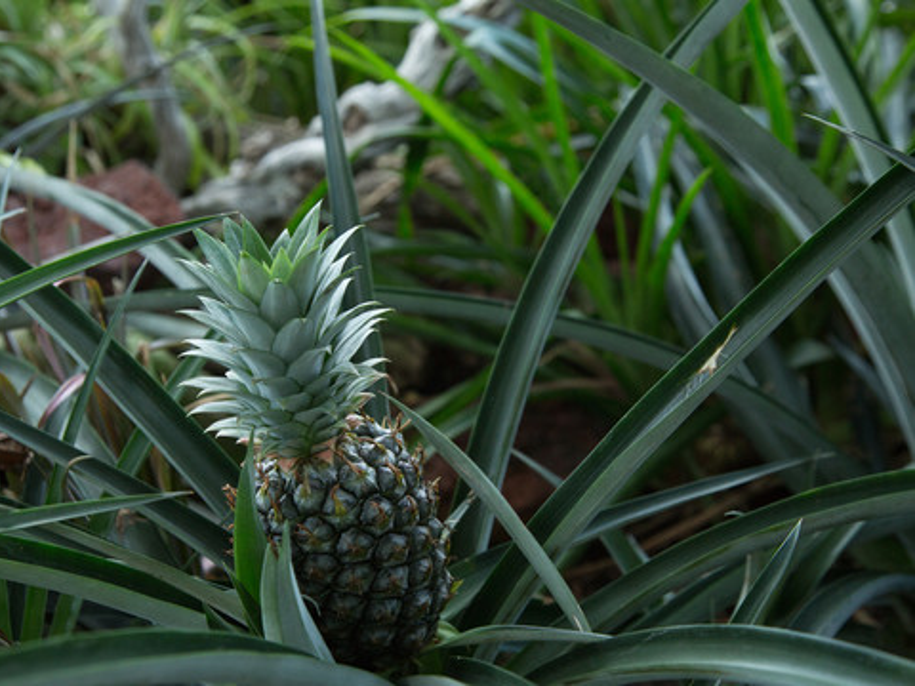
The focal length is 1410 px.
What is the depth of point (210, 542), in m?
0.86
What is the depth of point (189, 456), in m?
0.86
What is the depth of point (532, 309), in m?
0.91
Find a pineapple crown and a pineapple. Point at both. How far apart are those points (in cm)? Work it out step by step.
Pineapple crown: at (283, 338), depth ≈ 75.5 cm
Pineapple: at (323, 441), depth ≈ 79.3 cm
Offset in the image plane ≈ 6.1 cm
Depth offset = 79.3 − 75.5 = 3.8 cm
Straight-line distance = √(offset in the image plane² + depth offset²) = √(6.1² + 3.8²) = 7.2 cm
